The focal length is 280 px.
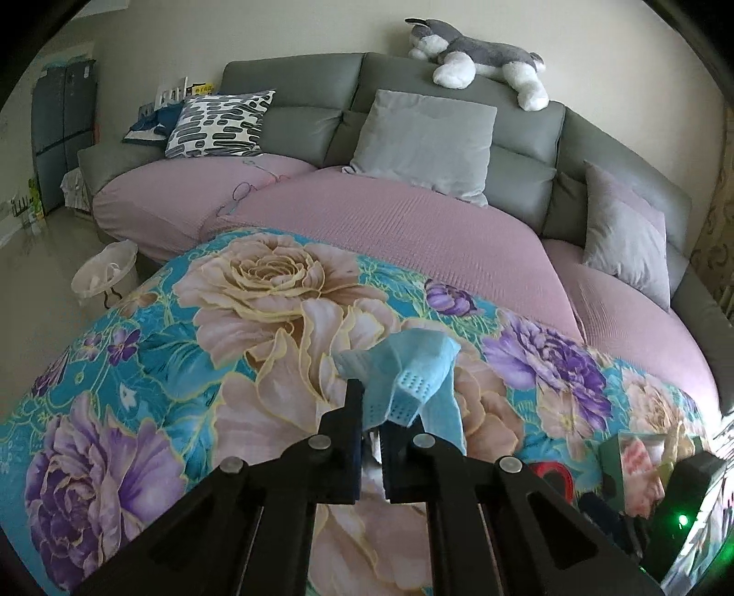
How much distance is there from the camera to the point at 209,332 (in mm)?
234

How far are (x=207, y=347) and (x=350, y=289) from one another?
6.70 inches

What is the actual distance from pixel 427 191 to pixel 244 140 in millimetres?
681

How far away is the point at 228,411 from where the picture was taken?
0.190 meters

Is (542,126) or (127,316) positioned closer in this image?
(127,316)

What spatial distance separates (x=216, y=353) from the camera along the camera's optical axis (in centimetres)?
21.9

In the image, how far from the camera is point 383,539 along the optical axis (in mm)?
144

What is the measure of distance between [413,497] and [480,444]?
0.171 meters

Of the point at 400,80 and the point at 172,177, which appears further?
the point at 400,80

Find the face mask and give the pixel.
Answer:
(403, 381)

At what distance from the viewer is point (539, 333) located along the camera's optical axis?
327 millimetres

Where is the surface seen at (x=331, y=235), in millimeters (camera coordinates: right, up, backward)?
(-53, 125, -429)

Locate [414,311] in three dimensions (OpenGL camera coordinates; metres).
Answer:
(0.055, 0.005, -0.313)

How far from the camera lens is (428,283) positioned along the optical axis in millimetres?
371

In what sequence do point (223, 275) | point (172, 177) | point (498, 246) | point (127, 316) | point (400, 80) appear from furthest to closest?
1. point (400, 80)
2. point (172, 177)
3. point (498, 246)
4. point (223, 275)
5. point (127, 316)

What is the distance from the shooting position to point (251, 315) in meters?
0.262

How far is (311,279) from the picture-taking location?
0.323 meters

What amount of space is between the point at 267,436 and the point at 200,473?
0.197 ft
